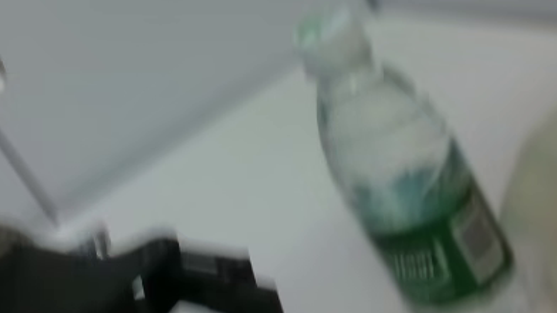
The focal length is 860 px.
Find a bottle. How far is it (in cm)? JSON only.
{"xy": [402, 174], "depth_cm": 38.4}
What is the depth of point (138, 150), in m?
0.873
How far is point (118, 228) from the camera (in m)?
0.752
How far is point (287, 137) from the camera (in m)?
0.744
